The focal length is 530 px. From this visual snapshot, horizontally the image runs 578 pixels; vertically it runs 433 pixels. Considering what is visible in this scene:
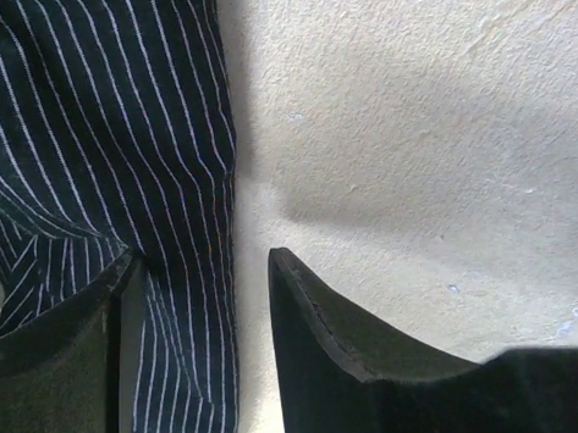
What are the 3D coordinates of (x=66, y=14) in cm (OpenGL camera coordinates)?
(-5.3, 4.8, -11.8)

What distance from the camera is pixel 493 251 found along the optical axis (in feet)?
0.52

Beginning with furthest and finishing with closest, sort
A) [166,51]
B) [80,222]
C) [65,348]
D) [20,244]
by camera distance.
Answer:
[20,244] > [80,222] > [166,51] > [65,348]

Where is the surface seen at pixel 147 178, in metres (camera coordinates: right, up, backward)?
(-0.040, 0.011, -0.145)

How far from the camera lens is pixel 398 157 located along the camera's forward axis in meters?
0.15

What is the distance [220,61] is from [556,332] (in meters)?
0.13

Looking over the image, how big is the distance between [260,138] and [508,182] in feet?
0.22

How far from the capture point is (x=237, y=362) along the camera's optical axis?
0.645 feet

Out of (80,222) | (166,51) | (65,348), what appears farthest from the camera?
(80,222)

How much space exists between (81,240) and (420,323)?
112 mm

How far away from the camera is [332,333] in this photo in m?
0.09

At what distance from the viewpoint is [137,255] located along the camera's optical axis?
0.468 ft

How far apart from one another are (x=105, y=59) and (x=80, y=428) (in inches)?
3.50

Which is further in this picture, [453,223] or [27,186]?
[453,223]

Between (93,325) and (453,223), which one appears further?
(453,223)

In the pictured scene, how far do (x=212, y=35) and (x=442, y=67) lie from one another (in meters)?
0.06

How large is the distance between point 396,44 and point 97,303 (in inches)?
3.56

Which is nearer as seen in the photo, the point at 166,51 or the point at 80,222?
the point at 166,51

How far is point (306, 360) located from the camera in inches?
3.60

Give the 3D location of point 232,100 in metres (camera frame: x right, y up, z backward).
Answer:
(-0.016, 0.032, -0.145)

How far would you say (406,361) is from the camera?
74 millimetres

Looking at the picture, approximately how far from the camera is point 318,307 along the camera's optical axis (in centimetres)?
10.0

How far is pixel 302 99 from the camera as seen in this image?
14.2 cm
